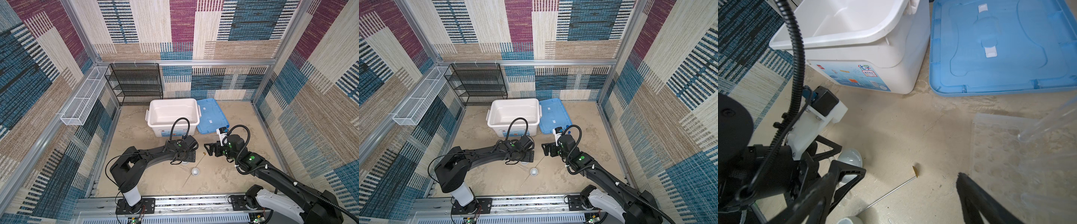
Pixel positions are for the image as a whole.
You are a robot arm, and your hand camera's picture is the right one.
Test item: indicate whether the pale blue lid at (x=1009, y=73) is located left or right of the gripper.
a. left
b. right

b.

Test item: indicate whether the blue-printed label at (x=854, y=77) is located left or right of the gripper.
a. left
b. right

a.

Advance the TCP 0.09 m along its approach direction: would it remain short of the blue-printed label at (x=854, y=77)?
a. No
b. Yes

b.

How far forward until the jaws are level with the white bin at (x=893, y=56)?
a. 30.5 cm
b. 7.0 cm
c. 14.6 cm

c.

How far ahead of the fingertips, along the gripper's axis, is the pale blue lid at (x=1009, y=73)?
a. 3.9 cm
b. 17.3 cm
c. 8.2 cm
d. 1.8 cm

b.

